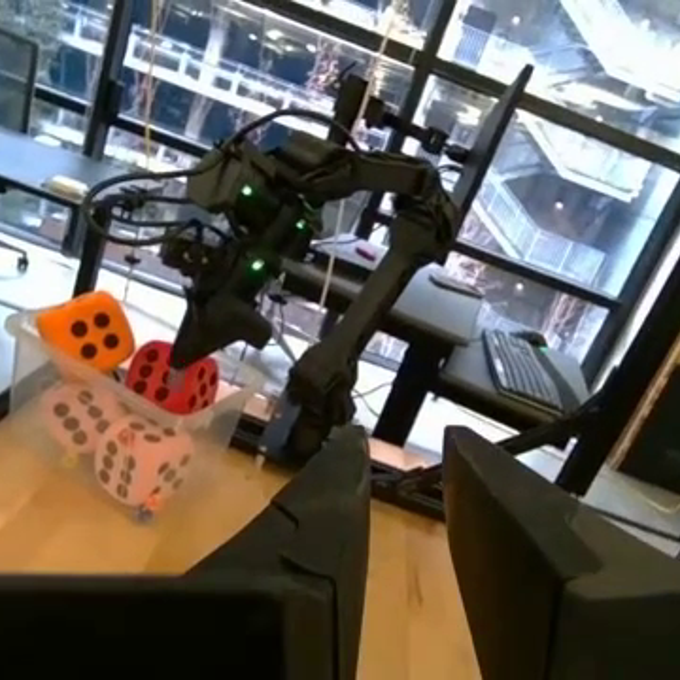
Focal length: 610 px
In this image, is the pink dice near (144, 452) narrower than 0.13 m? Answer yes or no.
yes

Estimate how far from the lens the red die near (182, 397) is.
0.722 m

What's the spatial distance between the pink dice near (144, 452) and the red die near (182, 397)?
0.092 m

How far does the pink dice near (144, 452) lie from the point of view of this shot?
0.649 m

